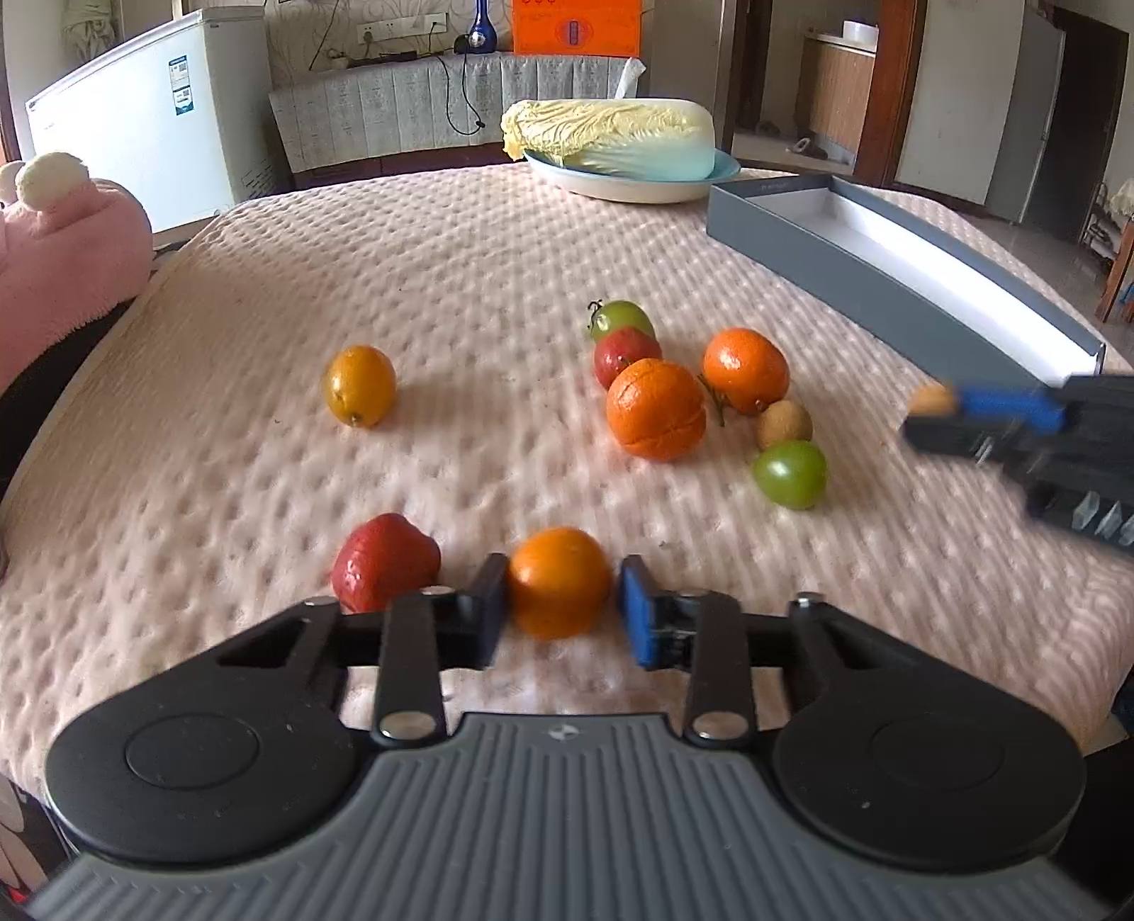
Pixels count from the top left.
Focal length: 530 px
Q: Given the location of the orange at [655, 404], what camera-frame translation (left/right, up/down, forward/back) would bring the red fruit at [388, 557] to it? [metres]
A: 0.084 m right; 0.047 m up; 0.045 m forward.
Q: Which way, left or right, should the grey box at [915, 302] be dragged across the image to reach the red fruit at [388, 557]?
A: Left.
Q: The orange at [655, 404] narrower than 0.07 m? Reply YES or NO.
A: YES.
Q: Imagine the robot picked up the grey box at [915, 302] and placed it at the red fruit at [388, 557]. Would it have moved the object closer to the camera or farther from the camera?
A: Closer.
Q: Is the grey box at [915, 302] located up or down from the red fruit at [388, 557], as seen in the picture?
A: Up.
